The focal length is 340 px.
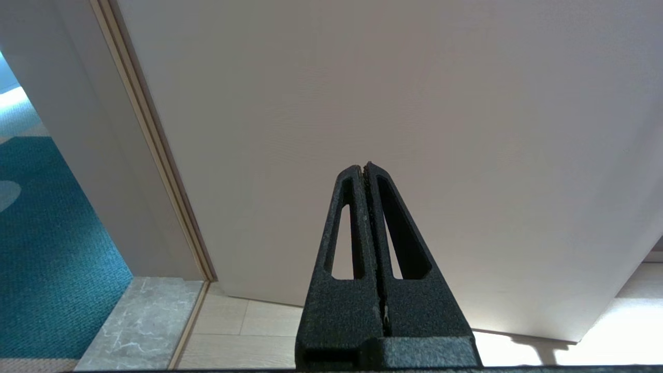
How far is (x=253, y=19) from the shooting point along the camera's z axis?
51.0 centimetres

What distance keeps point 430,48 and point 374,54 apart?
3.18 inches

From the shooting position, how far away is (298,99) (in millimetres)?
575

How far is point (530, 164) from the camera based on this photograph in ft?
1.866

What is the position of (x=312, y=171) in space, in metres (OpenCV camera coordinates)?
(-0.037, -0.041, 0.658)

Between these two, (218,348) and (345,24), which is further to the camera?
(218,348)

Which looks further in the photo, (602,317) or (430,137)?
(602,317)

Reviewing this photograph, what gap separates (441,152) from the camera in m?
0.585

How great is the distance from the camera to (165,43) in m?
0.558

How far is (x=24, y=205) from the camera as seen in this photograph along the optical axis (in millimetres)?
1411

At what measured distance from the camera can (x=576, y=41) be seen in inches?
17.80

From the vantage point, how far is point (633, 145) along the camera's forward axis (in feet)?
1.705

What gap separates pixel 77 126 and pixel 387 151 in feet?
2.155

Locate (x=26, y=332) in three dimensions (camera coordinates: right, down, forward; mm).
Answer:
(-838, 384, 925)

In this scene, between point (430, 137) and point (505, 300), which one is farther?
point (505, 300)

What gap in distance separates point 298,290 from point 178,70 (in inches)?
23.54

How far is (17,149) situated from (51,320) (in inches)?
53.27

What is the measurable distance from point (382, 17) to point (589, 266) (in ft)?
2.075

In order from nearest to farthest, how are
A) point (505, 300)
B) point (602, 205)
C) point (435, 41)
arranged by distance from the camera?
1. point (435, 41)
2. point (602, 205)
3. point (505, 300)

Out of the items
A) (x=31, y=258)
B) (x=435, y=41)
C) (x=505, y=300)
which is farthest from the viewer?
(x=31, y=258)

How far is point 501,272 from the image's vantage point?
0.730 metres

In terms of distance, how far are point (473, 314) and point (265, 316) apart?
54.1cm

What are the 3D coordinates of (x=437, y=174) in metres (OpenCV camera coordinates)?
(0.193, -0.032, 0.613)
